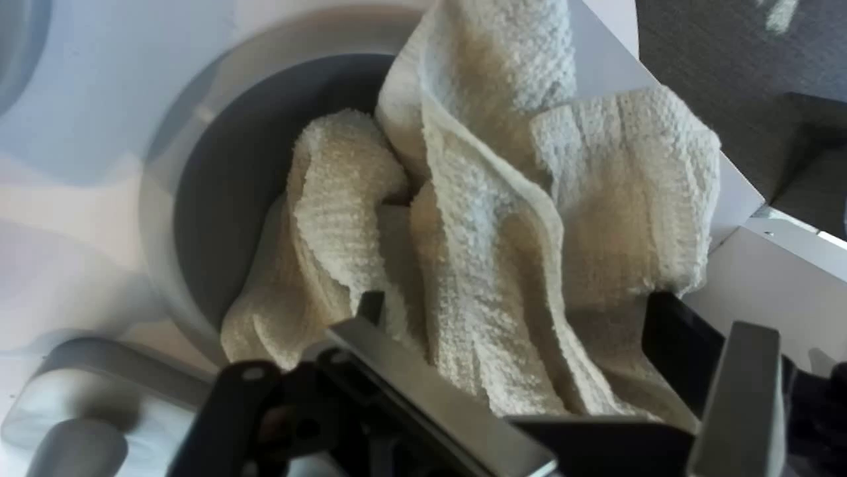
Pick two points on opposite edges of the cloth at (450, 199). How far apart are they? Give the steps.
True size ≈ 13.5 cm
Opposite edges: (288, 184), (708, 224)
Size in the image = √((708 - 288)² + (224 - 184)²) = 422 px
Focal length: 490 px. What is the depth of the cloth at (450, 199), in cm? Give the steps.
Depth = focal length · true size / size in the image = 490 · 13.5 / 422 = 15.7 cm
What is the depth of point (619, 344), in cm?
16.5
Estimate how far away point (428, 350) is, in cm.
17.4
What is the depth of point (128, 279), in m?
0.18
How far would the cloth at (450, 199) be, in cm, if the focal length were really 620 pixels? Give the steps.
Depth = focal length · true size / size in the image = 620 · 13.5 / 422 = 19.8 cm
